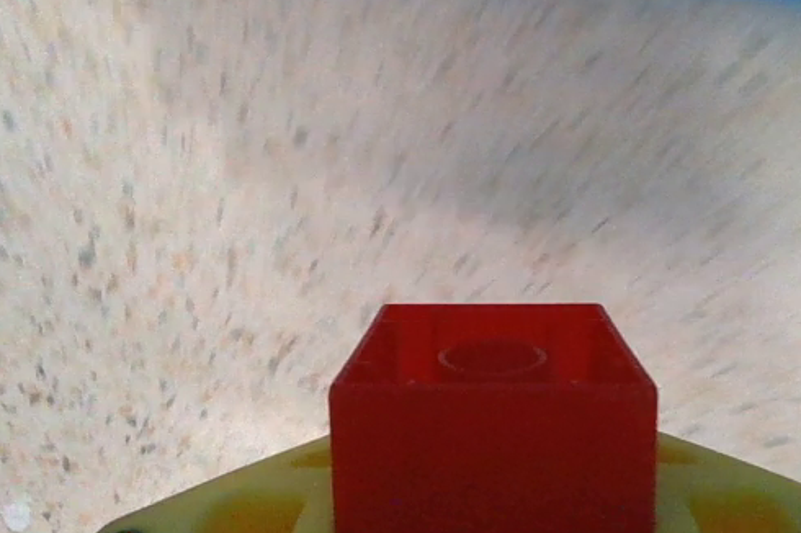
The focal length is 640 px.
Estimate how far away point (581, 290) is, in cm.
15.5
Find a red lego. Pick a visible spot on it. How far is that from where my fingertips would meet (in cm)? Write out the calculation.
Where the fingertips would meet: pixel (492, 461), depth ≈ 9.3 cm
Red lego: pixel (492, 425), depth ≈ 6.1 cm
Ahead = object depth - fingertip depth = 6.1 - 9.3 = -3.2 cm
Right of the fingertips ≈ 0.0 cm
Down from the fingertips ≈ -1.5 cm
Distance = √(ahead² + right² + down²) = √((-3.2)² + 0.0² + (-1.5)²) = 3.5 cm
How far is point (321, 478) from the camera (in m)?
0.074
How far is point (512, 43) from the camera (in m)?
0.152
